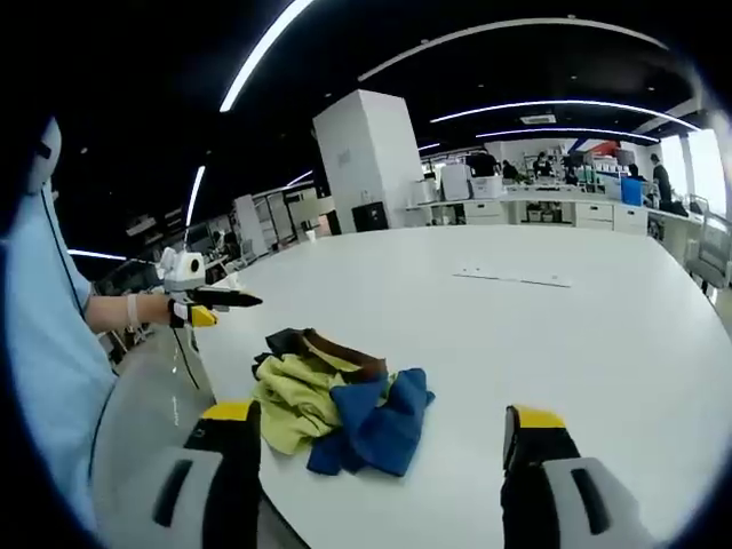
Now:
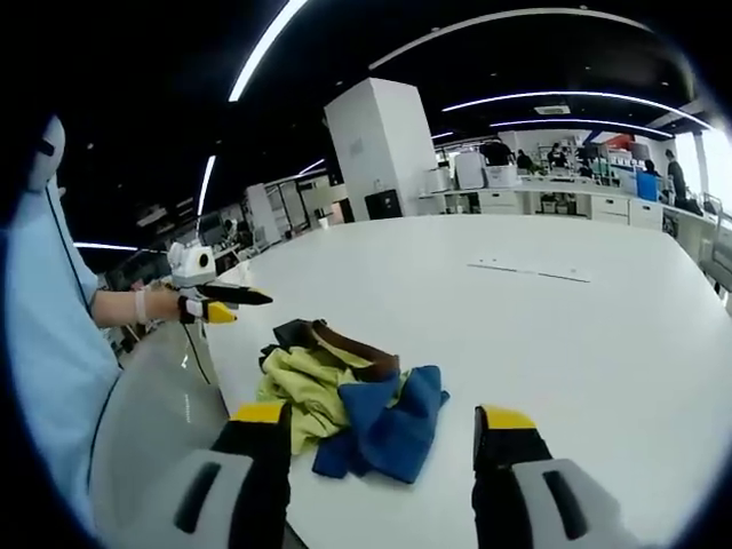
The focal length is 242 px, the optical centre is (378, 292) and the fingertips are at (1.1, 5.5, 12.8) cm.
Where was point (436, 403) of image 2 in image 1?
[422, 402]
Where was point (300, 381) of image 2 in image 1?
[293, 386]
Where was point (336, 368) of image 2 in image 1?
[327, 374]
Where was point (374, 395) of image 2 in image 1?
[363, 396]
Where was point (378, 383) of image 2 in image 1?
[366, 385]
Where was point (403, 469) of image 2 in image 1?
[393, 464]
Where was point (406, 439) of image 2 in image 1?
[395, 437]
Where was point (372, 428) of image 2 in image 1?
[362, 426]
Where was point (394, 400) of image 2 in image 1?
[382, 401]
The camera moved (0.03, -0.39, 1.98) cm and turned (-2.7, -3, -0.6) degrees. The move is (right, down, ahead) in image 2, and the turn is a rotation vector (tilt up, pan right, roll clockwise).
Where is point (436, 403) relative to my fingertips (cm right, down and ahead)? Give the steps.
Same point in image 1: (422, 402)
Lens distortion: small
Corrected for the turn = (422, 402) rotated by (2.7, 3, 0.6) degrees = (433, 390)
Disparity in y = 390 - 403 = -13 px
Pixels from centre = 390 - 292 = 98 px
Depth = (focal length · move down - pixels from centre · move ahead) / disparity = (242 · (-0.39) - 98 · 1.98) / (-13) = (-94.38 - 194.04) / (-13) = -288.42 / (-13) = 22.2 cm
Right of the camera ≈ 5.9 cm
Down from the camera ≈ 11.2 cm
From the fingertips = (right, down, depth) - fingertips = (5.9, 11.2, 22.2) - (1.1, 5.5, 12.8) = (4.8, 5.7, 9.4) cm
Is that point where the fingertips would close? no
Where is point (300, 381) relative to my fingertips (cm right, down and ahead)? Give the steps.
Same point in image 1: (293, 386)
Lens distortion: too large to triangulate
Depth by eye ≈ 28.0 cm
Right of the camera ≈ -9.9 cm
Down from the camera ≈ 11.3 cm
From the fingertips = (right, down, depth) - fingertips = (-9.9, 11.3, 28.0) - (1.1, 5.5, 12.8) = (-11.0, 5.8, 15.2) cm
Is that point where the fingertips would close? no
